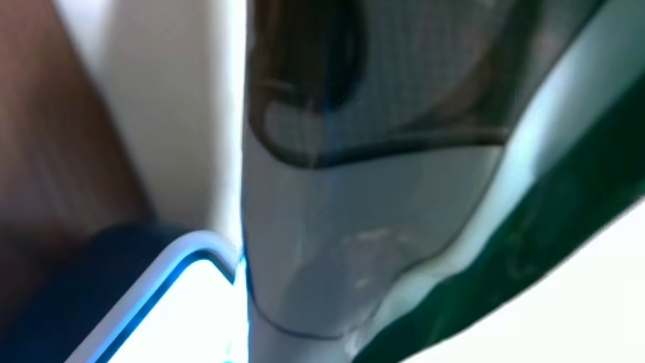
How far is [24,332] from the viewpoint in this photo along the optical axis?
6.85 inches

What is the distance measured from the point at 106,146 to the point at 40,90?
4.8 centimetres

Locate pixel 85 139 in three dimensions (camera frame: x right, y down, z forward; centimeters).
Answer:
(-14.1, -2.5, 22.6)

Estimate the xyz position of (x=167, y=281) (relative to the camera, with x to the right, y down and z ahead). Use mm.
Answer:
(-69, 44, 172)

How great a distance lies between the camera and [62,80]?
0.699 feet

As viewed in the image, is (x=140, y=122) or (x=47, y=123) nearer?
(x=47, y=123)

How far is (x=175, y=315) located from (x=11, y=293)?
0.09 metres

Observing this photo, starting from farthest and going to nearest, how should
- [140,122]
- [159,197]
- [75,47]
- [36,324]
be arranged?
[159,197], [140,122], [75,47], [36,324]

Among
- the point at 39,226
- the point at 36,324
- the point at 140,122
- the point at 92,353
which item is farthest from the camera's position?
the point at 140,122

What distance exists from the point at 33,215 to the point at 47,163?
29 millimetres

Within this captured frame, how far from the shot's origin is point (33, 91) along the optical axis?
19.8 centimetres

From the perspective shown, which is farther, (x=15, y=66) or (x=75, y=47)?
(x=75, y=47)

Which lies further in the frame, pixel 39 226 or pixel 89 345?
pixel 39 226

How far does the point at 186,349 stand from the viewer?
0.18 m

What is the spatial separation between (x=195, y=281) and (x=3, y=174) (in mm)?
108

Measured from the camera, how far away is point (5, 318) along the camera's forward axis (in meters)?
0.18

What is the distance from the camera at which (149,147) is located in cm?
26.4

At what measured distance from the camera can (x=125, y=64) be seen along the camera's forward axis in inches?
9.38

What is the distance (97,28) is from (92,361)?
0.18m

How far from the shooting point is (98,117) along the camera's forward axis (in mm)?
235

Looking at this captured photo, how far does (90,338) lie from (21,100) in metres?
0.13

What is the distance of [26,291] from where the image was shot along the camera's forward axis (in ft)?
0.63

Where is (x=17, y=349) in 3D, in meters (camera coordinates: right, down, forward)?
(-0.134, 0.074, 0.166)
